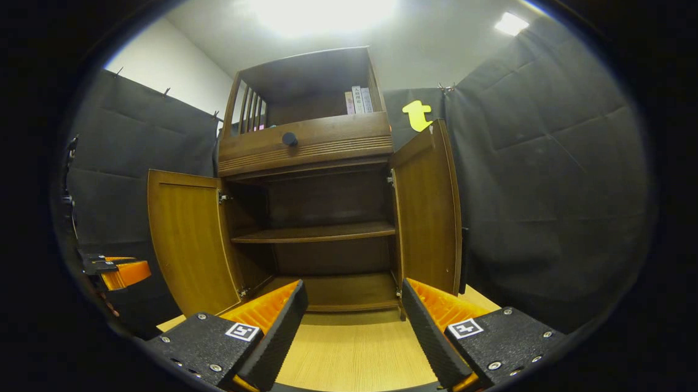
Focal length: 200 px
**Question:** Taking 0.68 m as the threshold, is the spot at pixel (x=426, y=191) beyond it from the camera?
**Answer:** Nope.

